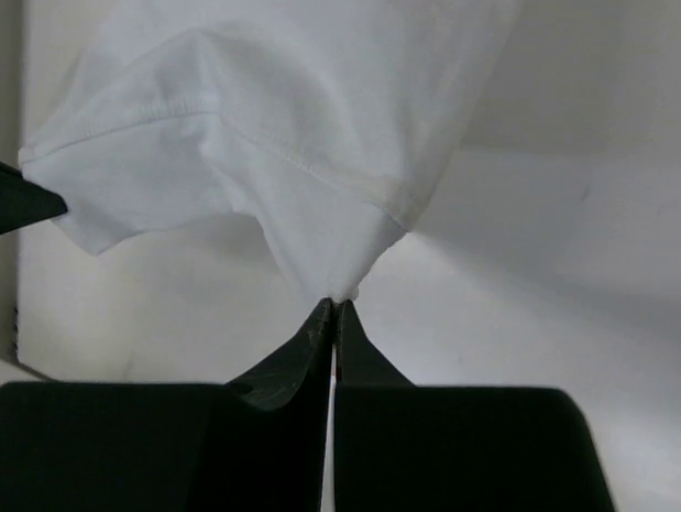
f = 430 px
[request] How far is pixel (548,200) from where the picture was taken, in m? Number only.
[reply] 0.313
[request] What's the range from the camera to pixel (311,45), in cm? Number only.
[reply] 22.4
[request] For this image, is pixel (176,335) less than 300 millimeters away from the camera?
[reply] Nope
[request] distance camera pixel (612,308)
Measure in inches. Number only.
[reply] 11.7
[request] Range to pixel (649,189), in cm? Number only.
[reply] 28.3
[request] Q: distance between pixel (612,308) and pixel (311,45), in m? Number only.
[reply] 0.265
